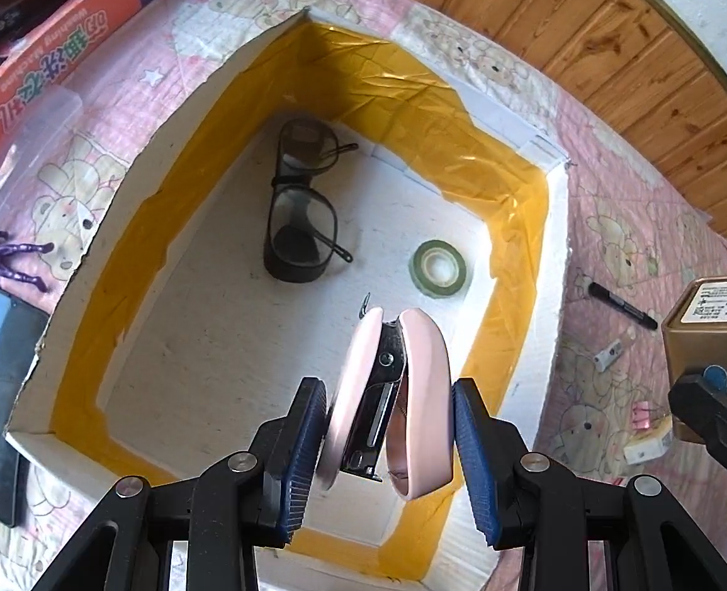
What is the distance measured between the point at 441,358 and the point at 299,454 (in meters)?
0.050

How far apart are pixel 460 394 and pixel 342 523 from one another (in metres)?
0.193

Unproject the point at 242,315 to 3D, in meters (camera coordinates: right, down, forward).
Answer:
(-0.085, 0.014, 0.263)

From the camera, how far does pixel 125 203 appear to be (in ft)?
0.514

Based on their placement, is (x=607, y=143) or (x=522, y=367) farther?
(x=607, y=143)

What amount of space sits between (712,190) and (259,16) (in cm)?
80.9

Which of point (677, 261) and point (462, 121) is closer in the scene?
point (462, 121)

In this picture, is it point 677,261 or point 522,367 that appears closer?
point 522,367

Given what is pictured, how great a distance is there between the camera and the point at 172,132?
0.556ft

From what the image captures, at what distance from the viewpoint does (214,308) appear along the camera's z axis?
25.7 cm

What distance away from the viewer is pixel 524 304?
22.9 cm

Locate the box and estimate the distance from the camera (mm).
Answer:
[555,249], 219 mm

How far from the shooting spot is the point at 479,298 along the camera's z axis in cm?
30.2

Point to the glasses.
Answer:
(300, 211)

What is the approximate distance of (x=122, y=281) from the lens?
0.615ft

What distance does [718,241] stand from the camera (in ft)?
1.832

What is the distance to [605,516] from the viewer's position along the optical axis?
0.060 metres

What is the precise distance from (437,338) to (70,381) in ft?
0.596

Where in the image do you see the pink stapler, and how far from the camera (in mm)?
(391, 406), 107 mm

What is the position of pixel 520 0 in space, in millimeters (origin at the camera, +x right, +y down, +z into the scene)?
(210, -408, 390)
